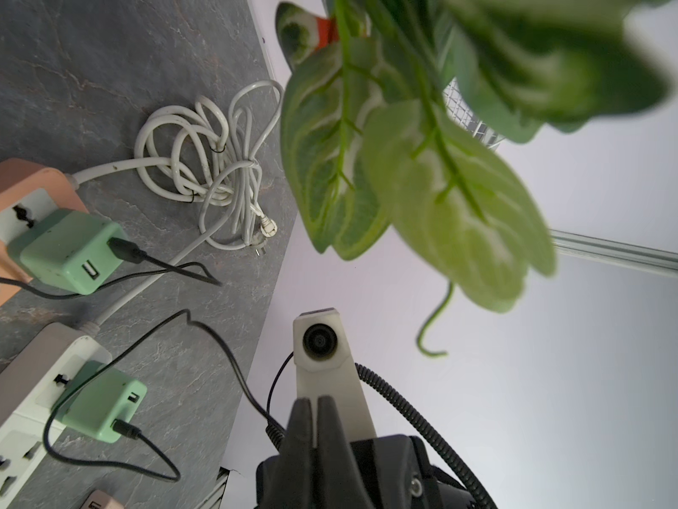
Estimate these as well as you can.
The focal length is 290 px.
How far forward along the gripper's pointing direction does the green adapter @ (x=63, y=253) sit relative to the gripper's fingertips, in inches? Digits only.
3.0
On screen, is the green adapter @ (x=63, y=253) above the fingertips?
yes
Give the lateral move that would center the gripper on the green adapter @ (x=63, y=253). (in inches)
left by 5.2
